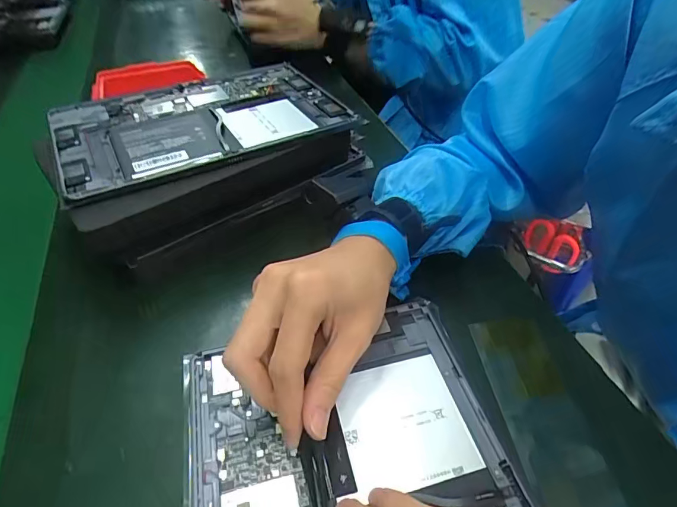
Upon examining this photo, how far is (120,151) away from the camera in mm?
361

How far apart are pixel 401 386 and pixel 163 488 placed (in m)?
0.151

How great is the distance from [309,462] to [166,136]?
0.301 m

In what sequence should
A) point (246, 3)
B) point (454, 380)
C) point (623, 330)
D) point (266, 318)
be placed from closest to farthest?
point (266, 318) < point (454, 380) < point (623, 330) < point (246, 3)

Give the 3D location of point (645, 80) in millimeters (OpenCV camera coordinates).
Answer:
(174, -98, 236)

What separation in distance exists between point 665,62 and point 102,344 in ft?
1.331

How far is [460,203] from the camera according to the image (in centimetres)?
33.8

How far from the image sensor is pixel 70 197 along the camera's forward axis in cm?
30.9

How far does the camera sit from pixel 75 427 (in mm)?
270

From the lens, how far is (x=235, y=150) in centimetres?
36.0

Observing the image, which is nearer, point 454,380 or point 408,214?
point 454,380

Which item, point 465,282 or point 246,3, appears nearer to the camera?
point 465,282

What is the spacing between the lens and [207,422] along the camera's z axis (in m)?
0.246

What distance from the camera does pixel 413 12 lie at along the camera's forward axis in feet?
2.110

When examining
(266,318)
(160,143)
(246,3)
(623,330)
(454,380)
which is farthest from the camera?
(246,3)

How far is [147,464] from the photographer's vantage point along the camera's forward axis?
0.830 ft

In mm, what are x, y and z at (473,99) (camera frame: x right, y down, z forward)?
(125, -143, 387)

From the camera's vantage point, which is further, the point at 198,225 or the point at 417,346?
the point at 198,225

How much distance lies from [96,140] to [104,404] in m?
0.234

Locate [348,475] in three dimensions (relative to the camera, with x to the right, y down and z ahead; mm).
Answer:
(5, 118, 221)

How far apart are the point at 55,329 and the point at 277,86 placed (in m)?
0.318

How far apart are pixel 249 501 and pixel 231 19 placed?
0.960 metres

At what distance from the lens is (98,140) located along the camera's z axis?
0.378 m
